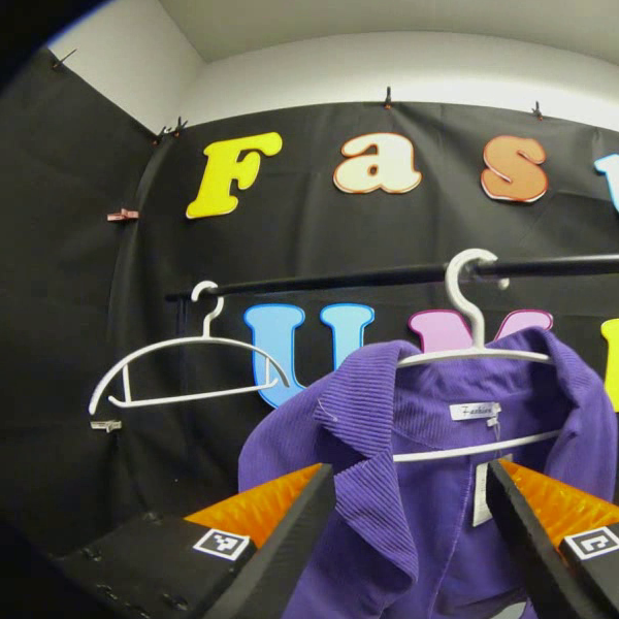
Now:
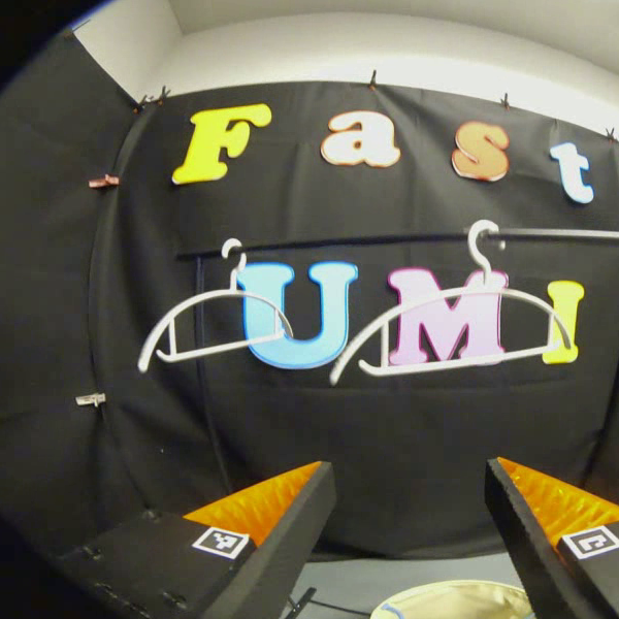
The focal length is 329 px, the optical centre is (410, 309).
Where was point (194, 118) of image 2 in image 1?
[207, 149]
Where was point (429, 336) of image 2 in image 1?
hidden
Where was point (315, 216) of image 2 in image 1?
[327, 250]
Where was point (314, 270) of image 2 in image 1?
[326, 313]
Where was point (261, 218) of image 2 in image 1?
[271, 254]
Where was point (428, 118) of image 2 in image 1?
[452, 135]
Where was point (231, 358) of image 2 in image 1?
[243, 402]
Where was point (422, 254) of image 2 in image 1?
hidden
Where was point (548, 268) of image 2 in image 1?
[600, 304]
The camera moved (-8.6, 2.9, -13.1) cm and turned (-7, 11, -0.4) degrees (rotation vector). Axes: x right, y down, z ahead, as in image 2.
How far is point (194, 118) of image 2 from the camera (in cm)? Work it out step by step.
Same point in image 1: (207, 149)
Lens distortion: too large to triangulate
Depth by eye ≈ 71.5 cm
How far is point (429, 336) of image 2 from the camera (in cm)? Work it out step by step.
Same point in image 1: hidden, so can't triangulate
Depth by eye ≈ 89.5 cm
